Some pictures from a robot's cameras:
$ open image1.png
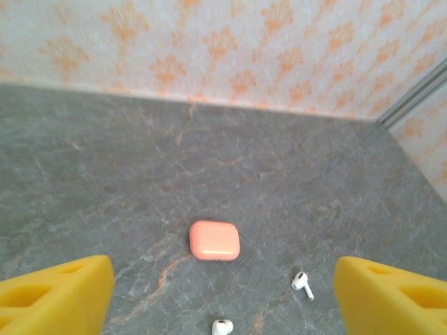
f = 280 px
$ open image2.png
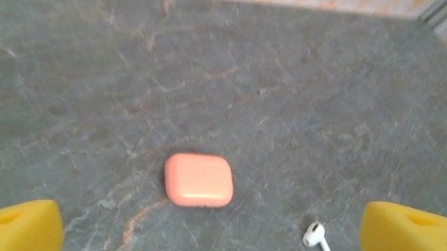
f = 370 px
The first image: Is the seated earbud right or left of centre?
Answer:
right
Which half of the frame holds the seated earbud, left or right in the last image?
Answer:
right
